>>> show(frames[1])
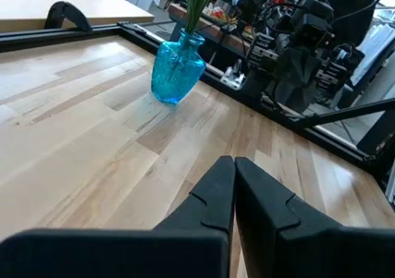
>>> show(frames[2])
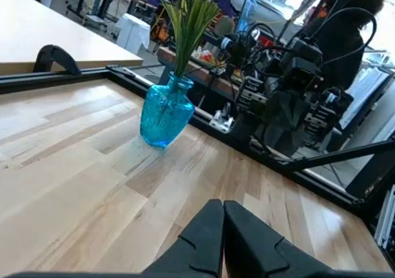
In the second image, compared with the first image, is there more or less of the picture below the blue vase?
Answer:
Less.
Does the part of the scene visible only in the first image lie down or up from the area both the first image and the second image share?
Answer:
Down.
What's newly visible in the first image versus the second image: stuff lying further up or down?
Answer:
Down.
